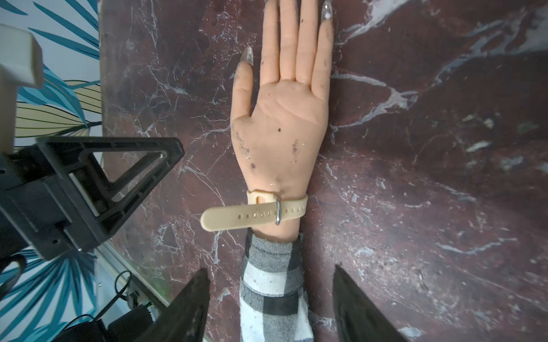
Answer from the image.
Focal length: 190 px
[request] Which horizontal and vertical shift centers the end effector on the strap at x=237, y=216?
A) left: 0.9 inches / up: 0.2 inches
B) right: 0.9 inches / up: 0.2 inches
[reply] A)
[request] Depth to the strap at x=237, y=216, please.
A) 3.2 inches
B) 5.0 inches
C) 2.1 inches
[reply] B)
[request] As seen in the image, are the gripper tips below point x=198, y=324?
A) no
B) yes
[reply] A)
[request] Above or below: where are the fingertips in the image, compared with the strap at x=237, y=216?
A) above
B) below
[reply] B)
